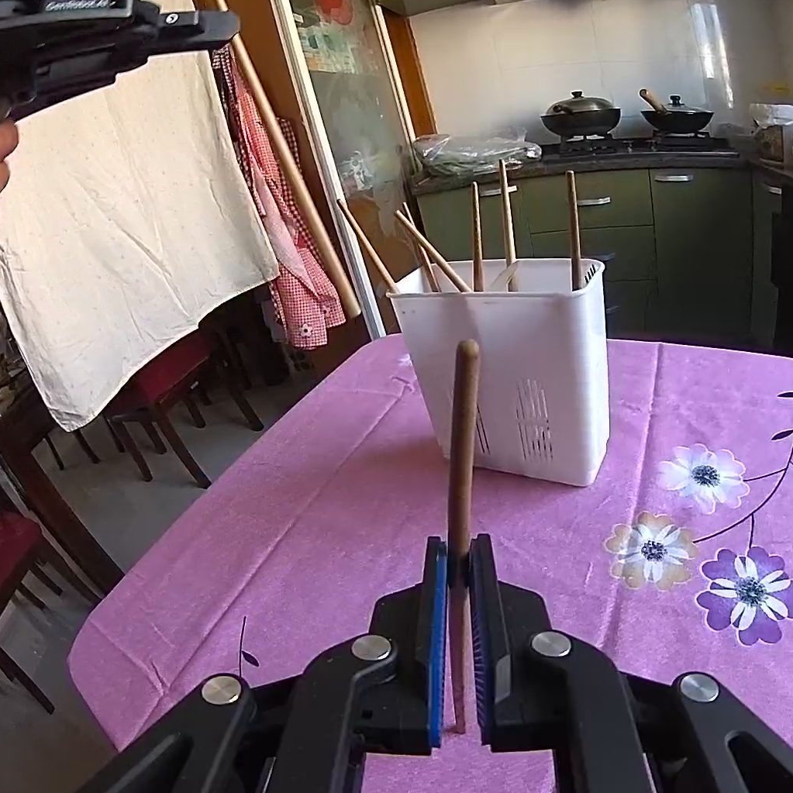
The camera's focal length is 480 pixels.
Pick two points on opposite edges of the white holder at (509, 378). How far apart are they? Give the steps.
Real span ≈ 16.3 cm
Edges: (496, 258), (506, 472)
Span in pixels = √((506 - 496)² + (472 - 258)²) = 214 px
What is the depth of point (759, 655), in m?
0.208
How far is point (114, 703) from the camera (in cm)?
26.2
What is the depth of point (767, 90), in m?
1.324
